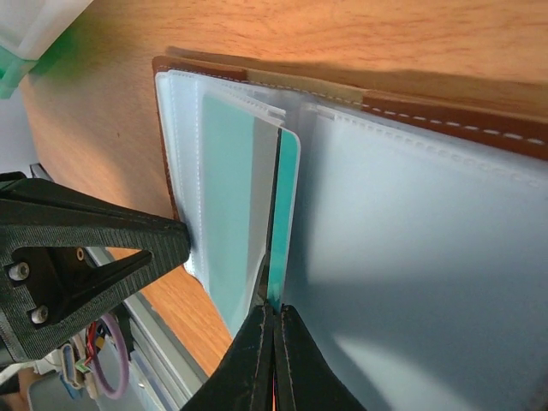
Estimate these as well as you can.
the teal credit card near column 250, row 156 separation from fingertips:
47 mm
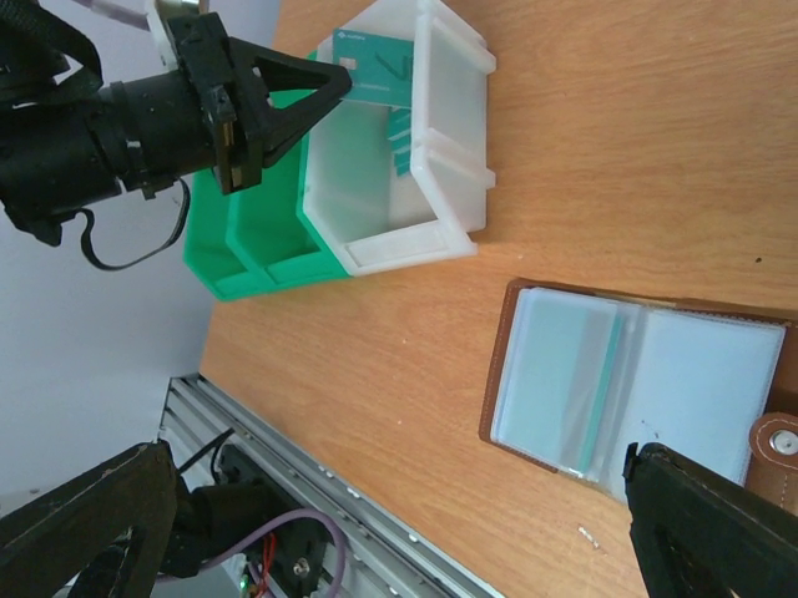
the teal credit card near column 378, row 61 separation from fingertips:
309 mm
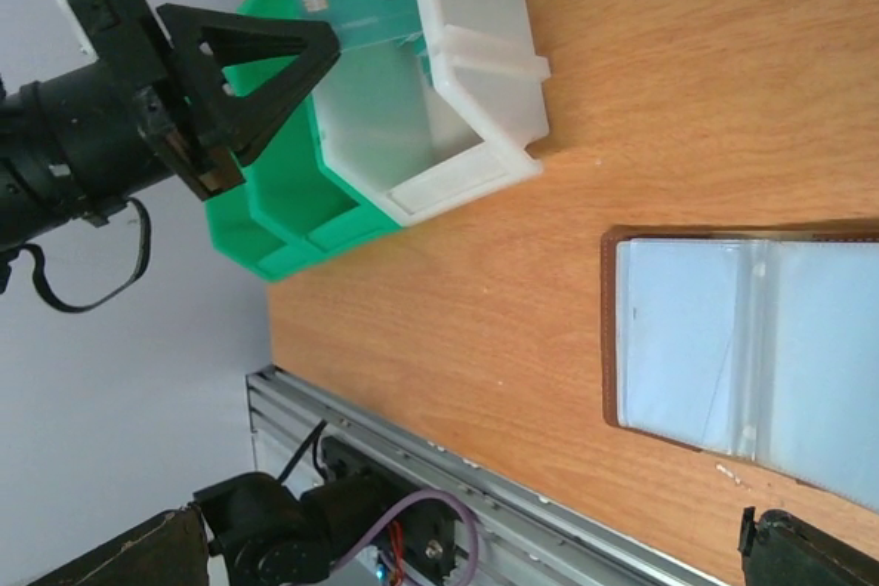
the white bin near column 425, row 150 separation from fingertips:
333 mm
